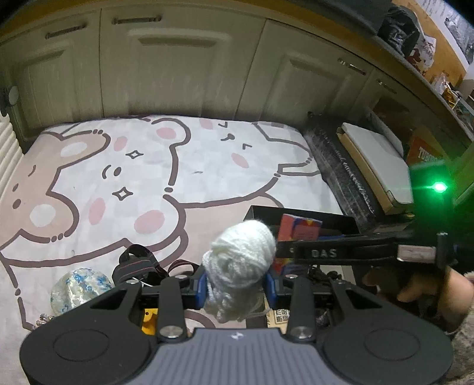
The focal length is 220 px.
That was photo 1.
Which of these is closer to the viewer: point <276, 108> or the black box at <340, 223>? black box at <340, 223>
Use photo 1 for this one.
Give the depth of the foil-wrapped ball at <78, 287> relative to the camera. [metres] 0.211
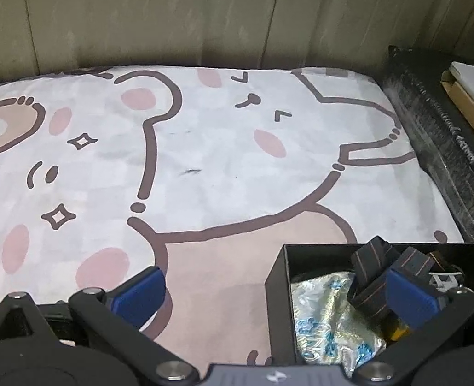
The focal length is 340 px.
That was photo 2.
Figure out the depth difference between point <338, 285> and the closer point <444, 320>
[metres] 0.169
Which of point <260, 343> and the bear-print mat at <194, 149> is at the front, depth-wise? point <260, 343>
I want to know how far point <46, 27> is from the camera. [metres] 0.386
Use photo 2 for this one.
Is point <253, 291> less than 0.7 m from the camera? Yes.
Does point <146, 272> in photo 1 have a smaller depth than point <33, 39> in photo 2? Yes.
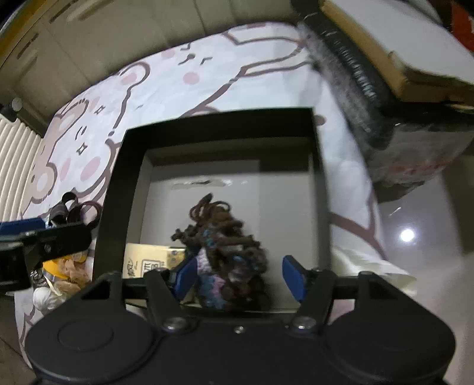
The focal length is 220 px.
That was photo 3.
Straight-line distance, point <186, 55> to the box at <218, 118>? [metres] 0.287
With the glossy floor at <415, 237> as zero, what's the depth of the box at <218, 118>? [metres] -0.122
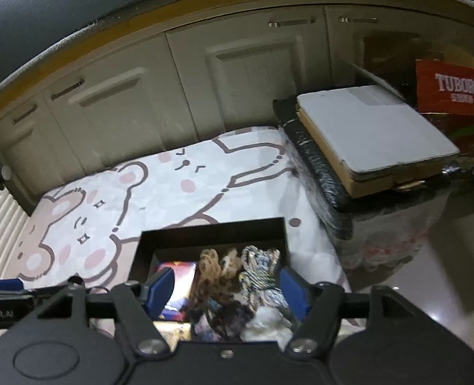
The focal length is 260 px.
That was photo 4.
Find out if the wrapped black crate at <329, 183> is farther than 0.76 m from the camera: No.
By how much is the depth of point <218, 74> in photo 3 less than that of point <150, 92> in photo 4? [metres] 0.227
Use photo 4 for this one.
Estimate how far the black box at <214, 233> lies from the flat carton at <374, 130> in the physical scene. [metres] 0.272
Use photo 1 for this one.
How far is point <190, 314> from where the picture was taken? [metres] 0.265
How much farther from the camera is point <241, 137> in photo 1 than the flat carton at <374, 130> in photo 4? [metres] 0.171
